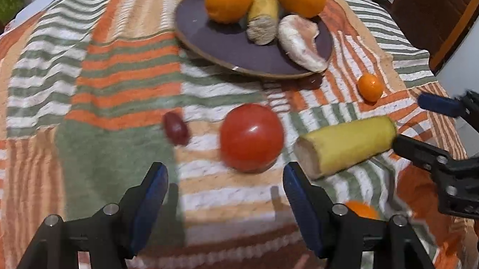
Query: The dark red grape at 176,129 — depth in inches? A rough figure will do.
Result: 6 inches.
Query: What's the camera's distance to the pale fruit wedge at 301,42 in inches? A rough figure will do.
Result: 8 inches.
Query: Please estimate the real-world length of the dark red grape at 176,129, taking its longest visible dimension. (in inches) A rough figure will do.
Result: 1 inch.
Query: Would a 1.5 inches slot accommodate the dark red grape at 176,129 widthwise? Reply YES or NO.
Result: YES.
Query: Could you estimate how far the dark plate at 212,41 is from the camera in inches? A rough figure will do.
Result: 9 inches.
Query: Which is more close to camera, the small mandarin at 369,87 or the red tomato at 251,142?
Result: The red tomato.
